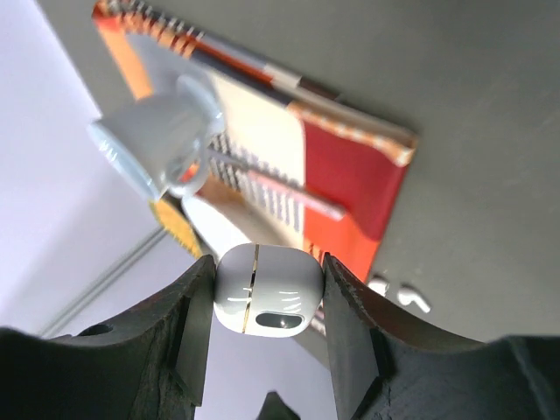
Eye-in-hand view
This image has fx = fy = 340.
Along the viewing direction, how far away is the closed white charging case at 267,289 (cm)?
around 13.0 cm
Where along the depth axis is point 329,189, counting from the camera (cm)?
around 28.0 cm
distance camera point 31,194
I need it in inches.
around 26.1 in
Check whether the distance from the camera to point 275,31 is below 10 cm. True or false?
false
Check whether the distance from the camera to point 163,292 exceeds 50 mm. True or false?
true
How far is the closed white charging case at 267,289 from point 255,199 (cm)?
around 27.9 cm
